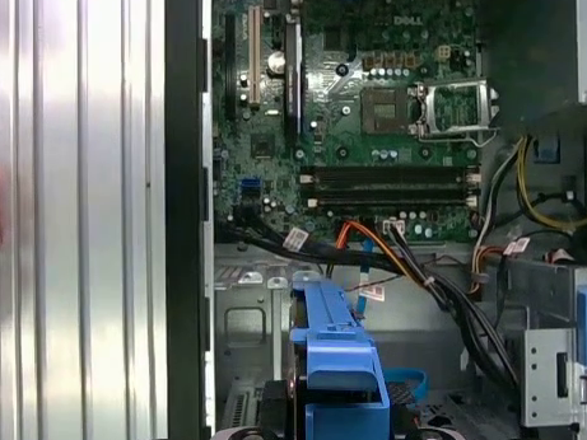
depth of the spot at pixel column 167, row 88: 290 mm
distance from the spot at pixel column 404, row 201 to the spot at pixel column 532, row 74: 144 mm
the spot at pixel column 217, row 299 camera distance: 461 mm
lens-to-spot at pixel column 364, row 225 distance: 427 mm
